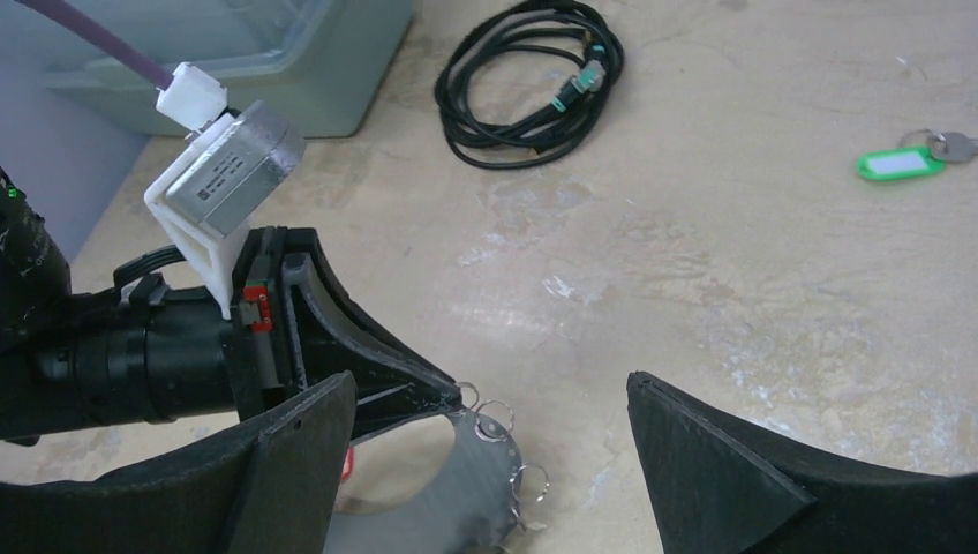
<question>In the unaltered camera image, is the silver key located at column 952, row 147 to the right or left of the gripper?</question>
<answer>Right.</answer>
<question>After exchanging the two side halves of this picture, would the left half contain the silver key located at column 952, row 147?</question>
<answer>Yes.</answer>
